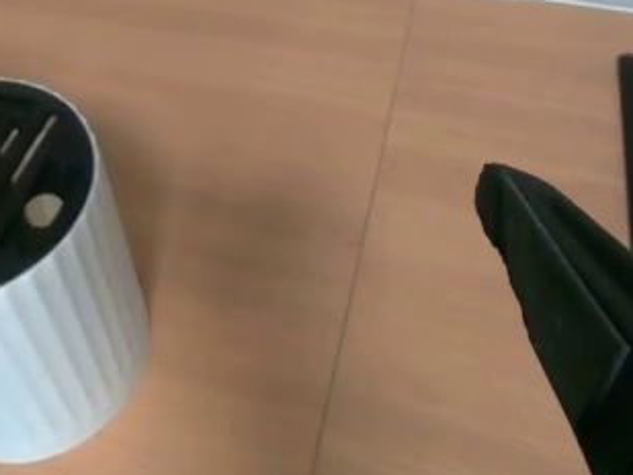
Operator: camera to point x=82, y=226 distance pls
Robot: roughly 31.6 centimeters
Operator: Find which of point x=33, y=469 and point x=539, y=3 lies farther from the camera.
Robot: point x=539, y=3
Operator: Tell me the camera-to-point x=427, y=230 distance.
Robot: roughly 57.3 centimeters
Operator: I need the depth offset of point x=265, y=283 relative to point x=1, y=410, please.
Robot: roughly 17.0 centimeters
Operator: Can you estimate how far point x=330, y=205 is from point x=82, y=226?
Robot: roughly 29.4 centimeters
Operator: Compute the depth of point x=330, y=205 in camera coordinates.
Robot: roughly 58.1 centimeters
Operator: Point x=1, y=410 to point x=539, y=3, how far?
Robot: roughly 64.5 centimeters
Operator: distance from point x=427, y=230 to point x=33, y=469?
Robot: roughly 35.2 centimeters
